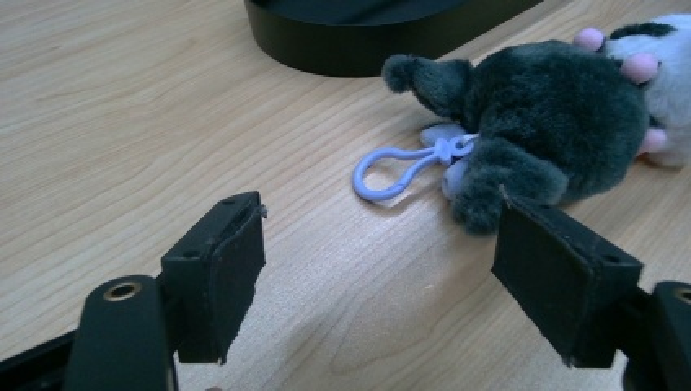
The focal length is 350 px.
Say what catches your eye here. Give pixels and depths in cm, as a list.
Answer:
- plush keychain (538, 123): 12.1 cm

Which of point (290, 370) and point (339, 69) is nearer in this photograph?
point (290, 370)

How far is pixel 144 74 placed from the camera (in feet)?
0.719

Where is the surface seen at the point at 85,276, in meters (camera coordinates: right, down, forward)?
(-0.102, 0.032, 0.139)

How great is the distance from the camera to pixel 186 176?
0.548 ft

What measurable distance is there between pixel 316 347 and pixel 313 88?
0.461ft

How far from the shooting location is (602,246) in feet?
0.224

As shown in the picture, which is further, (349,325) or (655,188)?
(655,188)

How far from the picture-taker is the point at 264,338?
4.80 inches

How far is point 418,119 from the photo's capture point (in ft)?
0.601

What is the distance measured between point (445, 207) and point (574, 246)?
0.268ft

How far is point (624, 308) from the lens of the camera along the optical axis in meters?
0.064

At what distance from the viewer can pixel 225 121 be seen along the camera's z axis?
19.0cm

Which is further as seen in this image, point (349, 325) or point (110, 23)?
point (110, 23)

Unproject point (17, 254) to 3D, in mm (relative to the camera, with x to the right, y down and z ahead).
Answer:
(-136, 25, 145)

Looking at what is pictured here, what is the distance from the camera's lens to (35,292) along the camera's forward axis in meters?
0.135

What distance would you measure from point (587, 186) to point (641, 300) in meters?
0.070
